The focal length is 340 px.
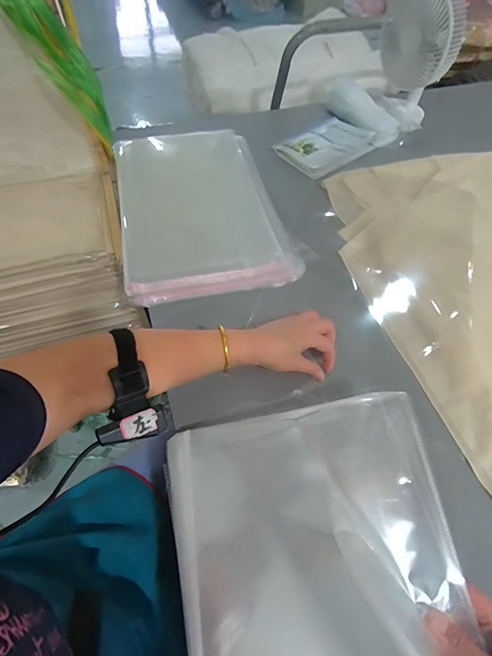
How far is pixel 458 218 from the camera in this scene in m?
0.651

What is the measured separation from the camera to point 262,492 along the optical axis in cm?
39.6

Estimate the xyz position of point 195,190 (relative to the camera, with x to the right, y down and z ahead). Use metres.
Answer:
(-0.100, -0.274, 0.685)

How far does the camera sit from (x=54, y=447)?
1.049 meters

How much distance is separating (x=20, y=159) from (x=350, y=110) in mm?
738

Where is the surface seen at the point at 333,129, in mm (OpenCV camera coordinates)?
(208, -474, 821)

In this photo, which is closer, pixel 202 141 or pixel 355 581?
pixel 355 581

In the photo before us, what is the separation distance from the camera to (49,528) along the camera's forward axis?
0.458 m

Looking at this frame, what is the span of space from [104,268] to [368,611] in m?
0.643

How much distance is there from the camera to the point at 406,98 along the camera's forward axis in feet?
2.891

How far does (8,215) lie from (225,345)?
1.823 feet

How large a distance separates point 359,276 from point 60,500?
581 mm

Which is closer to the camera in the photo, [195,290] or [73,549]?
[73,549]

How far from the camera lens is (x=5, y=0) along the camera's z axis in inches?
19.38

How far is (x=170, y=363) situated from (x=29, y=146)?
602mm

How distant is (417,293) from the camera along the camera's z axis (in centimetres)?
56.6

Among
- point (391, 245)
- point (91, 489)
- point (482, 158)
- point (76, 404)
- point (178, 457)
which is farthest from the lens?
point (482, 158)

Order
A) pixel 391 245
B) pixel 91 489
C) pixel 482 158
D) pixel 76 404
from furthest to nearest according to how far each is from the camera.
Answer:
1. pixel 482 158
2. pixel 391 245
3. pixel 91 489
4. pixel 76 404

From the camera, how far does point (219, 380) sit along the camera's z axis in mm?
481

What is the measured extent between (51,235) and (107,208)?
0.386 feet

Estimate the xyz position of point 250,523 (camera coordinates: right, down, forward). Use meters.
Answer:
(0.005, 0.219, 0.385)

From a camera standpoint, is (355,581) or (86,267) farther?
(86,267)

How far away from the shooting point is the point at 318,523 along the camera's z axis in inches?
14.94
